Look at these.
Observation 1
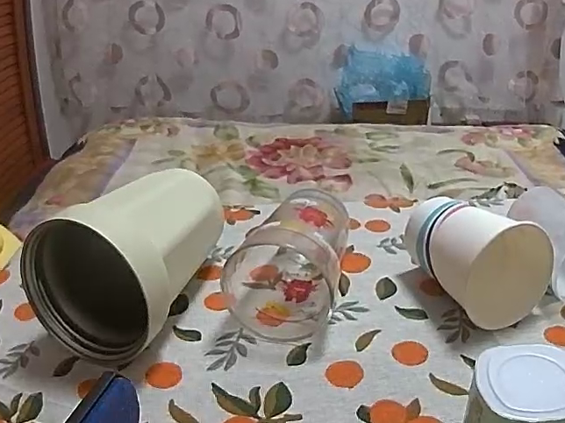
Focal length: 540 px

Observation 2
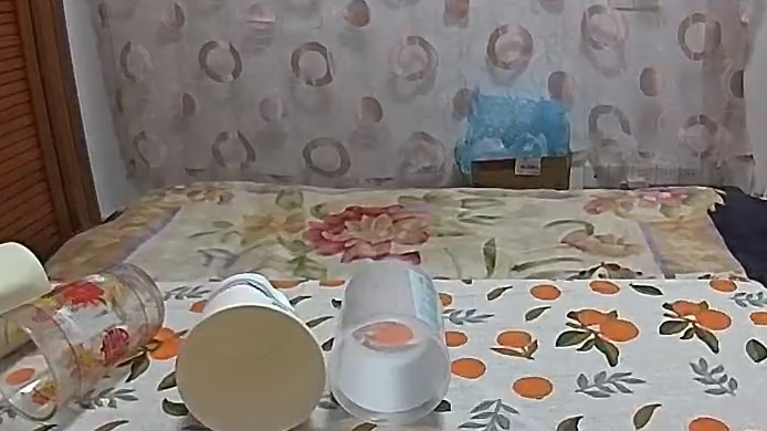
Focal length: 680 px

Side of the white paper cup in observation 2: left.
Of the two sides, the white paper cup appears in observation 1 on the right.
